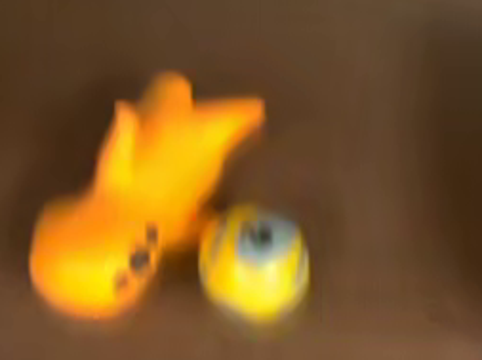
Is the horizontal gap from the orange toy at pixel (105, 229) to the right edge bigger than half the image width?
yes
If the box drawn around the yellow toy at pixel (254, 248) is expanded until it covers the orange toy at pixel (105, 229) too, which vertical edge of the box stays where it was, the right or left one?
right
